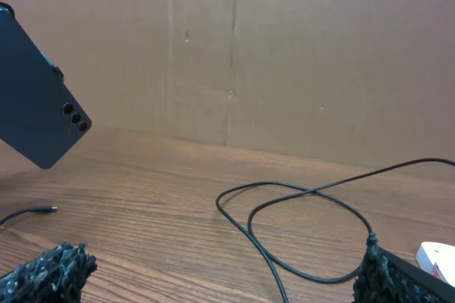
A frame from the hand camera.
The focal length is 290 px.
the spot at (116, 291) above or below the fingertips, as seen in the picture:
below
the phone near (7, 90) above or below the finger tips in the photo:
above
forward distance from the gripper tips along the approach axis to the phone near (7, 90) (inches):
7
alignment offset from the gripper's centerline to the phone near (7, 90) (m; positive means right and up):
[-0.19, 0.02]
